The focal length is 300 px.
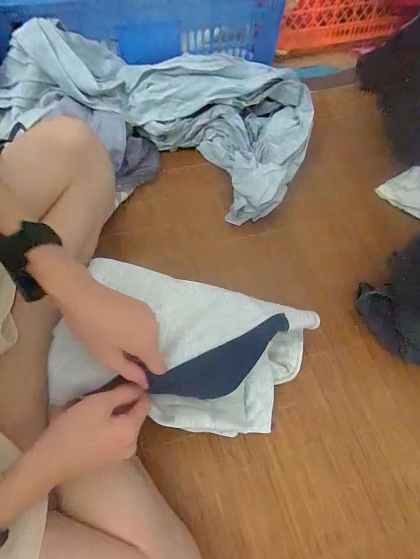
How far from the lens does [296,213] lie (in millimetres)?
617

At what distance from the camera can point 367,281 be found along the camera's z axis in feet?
1.788

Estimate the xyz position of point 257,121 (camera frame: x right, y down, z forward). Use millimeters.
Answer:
(95, -312, 656)

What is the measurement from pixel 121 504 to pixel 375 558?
343 millimetres

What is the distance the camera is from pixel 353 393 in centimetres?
44.7

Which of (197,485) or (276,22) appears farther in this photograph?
(276,22)

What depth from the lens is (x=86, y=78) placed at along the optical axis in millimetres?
563

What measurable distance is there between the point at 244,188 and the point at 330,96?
0.406 meters

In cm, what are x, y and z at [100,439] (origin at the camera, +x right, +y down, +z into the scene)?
(-10.9, 16.1, 27.0)

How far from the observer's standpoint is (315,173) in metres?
0.680

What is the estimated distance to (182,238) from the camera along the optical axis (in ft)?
1.874

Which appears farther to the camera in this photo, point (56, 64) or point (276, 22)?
point (276, 22)

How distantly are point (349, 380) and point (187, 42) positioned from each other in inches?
29.03

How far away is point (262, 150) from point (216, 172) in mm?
96

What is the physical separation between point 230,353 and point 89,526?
25.3 centimetres

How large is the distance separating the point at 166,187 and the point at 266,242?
8.96 inches

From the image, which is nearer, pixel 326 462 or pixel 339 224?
pixel 326 462

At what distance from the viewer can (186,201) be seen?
1.997ft

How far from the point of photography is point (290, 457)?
1.304ft

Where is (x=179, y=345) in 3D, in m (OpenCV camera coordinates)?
(-0.037, 0.084, 0.352)

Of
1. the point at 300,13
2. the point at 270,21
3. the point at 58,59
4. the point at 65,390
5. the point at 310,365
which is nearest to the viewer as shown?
the point at 65,390

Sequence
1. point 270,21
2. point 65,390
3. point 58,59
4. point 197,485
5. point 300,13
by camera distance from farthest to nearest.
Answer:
point 300,13 → point 270,21 → point 58,59 → point 197,485 → point 65,390

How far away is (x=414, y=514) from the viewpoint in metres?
0.371
